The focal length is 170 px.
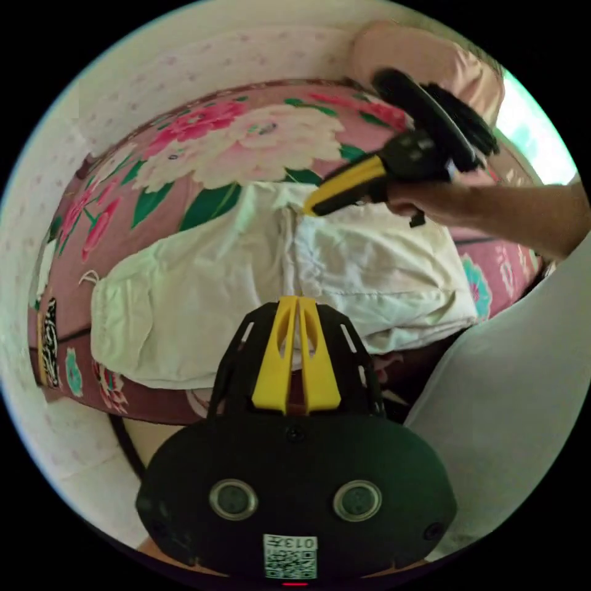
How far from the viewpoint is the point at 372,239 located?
0.221 metres

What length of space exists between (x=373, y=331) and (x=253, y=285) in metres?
0.153

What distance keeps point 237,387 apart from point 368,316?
0.166 m

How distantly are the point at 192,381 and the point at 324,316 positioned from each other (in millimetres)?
200

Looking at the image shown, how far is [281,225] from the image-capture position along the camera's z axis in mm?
220

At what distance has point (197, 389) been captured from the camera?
0.193m

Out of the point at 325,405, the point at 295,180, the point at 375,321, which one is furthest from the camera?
the point at 295,180

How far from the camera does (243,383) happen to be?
0.066m

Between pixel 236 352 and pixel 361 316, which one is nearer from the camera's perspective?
pixel 236 352

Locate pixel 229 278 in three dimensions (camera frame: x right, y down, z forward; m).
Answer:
(-0.089, -0.027, 0.206)

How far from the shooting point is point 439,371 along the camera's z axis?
18.4 centimetres

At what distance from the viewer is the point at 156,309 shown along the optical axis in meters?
0.203

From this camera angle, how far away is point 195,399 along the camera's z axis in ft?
0.634

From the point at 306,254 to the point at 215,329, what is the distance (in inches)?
5.70

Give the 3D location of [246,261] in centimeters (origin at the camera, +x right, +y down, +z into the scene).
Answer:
(-7.0, -4.9, 21.5)

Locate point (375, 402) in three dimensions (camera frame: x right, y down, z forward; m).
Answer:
(0.031, 0.042, 0.060)

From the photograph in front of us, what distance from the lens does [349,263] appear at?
0.701ft

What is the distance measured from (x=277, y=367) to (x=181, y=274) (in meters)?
0.223

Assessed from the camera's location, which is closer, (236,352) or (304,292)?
(236,352)

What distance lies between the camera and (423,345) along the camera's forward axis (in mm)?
208

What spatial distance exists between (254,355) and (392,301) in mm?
179

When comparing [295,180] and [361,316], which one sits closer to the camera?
[361,316]

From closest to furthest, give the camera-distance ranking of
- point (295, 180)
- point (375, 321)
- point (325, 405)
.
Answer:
point (325, 405)
point (375, 321)
point (295, 180)
